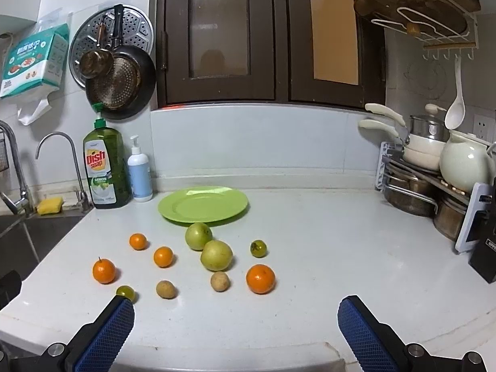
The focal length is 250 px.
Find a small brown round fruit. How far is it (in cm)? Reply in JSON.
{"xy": [220, 283], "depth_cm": 34.8}
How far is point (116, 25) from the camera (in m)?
0.482
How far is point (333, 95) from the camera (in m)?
0.683
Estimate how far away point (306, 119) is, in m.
0.663
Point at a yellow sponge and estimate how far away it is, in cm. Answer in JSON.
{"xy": [52, 205], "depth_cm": 65.9}
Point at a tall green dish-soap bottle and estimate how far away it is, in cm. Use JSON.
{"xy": [106, 174], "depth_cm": 58.9}
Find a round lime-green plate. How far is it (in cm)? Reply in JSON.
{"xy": [200, 203], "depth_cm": 64.4}
